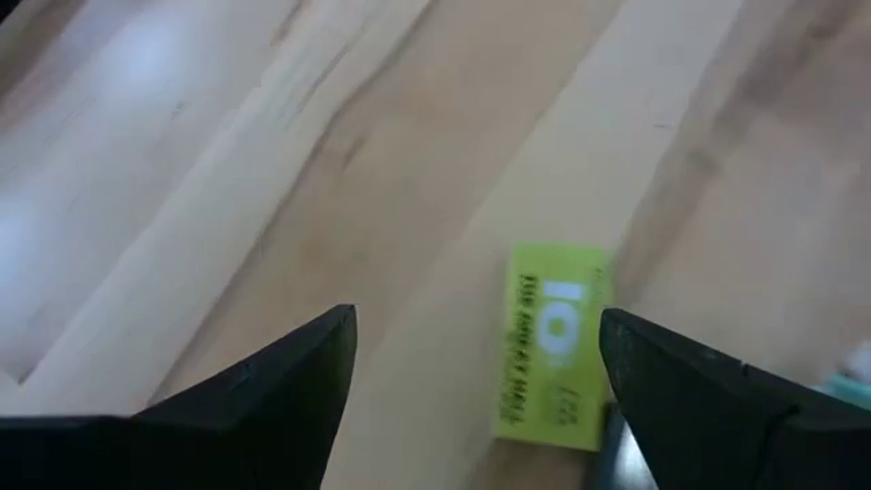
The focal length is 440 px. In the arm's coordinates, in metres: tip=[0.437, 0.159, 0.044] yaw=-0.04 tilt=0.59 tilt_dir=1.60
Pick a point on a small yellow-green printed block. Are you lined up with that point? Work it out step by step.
Small yellow-green printed block: pixel (551, 340)
Where the gripper would land: (477, 332)
Gap right in the picture ≈ 0.022 m
Gap up in the picture ≈ -0.003 m
Picture right, in the arm's axes = (cos(yaw), sin(yaw)) = (cos(-0.04), sin(-0.04)) = (0.999, -0.040)
Picture up, in the arm's axes = (-sin(yaw), cos(yaw)) = (0.040, 0.999)
Move = gap right × picture right + gap up × picture up = 0.022 × (0.999, -0.040) + (-0.003) × (0.040, 0.999) = (0.022, -0.004) m
Goal = tip + move = (0.437, 0.159) + (0.022, -0.004) = (0.459, 0.155) m
Distance to move = √(0.022² + (-0.004)²) = 0.022 m
Lined up (within 0.02 m)? 0.022 ≥ 0.02, so no
